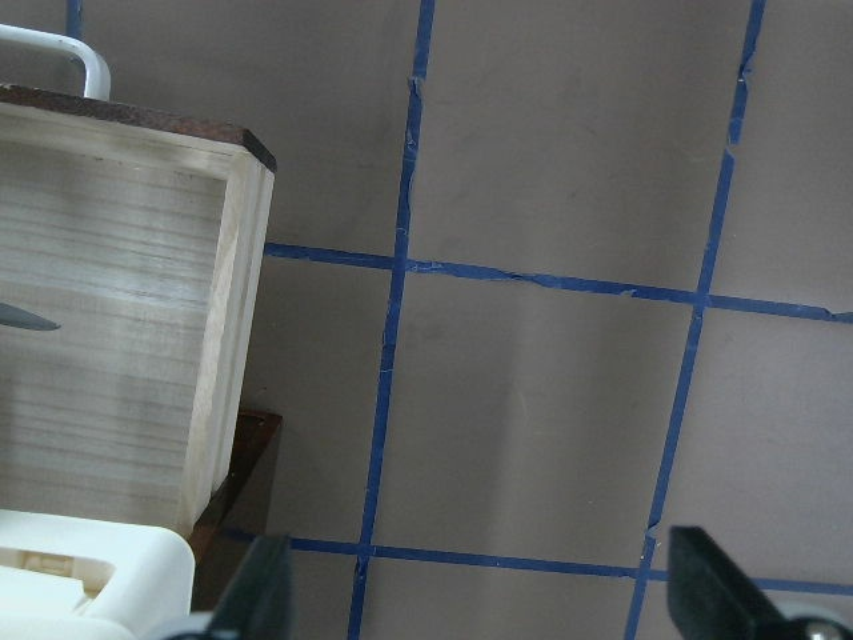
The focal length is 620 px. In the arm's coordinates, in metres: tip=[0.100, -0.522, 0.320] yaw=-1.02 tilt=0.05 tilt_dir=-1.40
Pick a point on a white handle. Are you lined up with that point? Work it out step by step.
White handle: pixel (31, 39)
Where the gripper would land: (428, 342)
Error right in the picture ≈ -0.198 m
Error up in the picture ≈ 0.182 m
Picture right, in the arm's axes = (cos(yaw), sin(yaw)) = (cos(-1.02), sin(-1.02)) = (0.523, -0.852)
Picture up, in the arm's axes = (-sin(yaw), cos(yaw)) = (0.852, 0.523)
Move = error right × picture right + error up × picture up = -0.198 × (0.523, -0.852) + 0.182 × (0.852, 0.523) = (0.052, 0.264) m
Goal = tip + move = (0.100, -0.522) + (0.052, 0.264) = (0.152, -0.258) m
Length of the move = √(0.052² + 0.264²) = 0.269 m
Lined up (within 0.02 m)? 0.269 ≥ 0.02, so no
